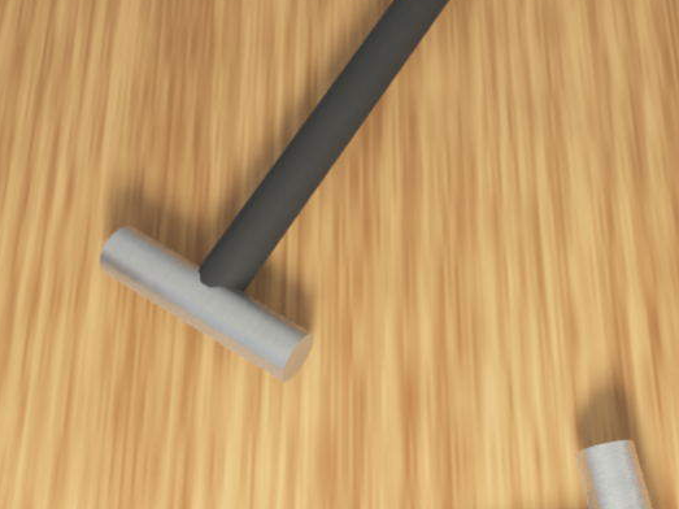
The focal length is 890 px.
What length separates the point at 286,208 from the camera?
445 mm

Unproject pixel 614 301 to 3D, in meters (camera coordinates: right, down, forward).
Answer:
(0.135, 0.023, 0.428)

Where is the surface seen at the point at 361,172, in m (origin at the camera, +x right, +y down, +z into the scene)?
(0.012, -0.044, 0.471)

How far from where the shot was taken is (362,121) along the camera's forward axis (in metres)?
0.47

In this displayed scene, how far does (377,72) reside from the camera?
0.47m

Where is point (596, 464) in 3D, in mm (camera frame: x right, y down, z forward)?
(111, 91, 377)

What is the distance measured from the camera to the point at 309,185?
451mm

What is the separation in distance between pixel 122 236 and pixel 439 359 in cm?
16.6

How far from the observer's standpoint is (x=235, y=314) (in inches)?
16.63

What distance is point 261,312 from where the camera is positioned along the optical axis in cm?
42.4

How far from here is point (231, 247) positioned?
43.7 centimetres

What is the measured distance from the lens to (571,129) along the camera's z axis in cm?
46.5

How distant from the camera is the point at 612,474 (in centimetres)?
37.3
